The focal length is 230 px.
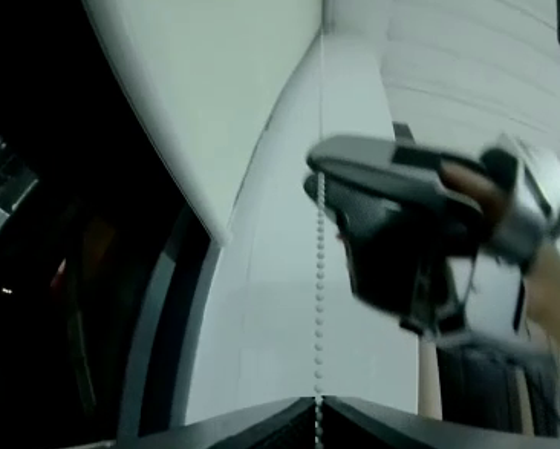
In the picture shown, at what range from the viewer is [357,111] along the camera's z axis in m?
0.478

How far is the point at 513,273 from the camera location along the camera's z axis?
8.8 centimetres

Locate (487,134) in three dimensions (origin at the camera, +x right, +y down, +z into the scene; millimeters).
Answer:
(1537, -802, 1384)

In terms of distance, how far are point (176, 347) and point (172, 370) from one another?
0.024 meters

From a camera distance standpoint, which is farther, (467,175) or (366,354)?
(366,354)

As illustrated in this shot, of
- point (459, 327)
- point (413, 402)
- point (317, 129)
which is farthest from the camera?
point (317, 129)

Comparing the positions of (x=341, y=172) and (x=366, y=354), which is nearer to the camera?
(x=341, y=172)

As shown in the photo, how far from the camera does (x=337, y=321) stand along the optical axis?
0.228 meters

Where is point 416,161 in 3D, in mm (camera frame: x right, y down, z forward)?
(74, -38, 116)

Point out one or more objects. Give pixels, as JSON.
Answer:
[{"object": "chain", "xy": [319, 446]}]

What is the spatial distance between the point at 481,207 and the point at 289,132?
0.382 m

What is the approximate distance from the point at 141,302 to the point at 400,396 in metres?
0.276

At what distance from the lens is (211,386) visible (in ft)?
0.658

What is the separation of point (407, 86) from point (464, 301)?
5.810 feet

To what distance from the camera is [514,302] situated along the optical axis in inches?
3.19

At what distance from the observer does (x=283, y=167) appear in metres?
0.378

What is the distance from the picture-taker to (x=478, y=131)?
140.0 cm

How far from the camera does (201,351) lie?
224 millimetres
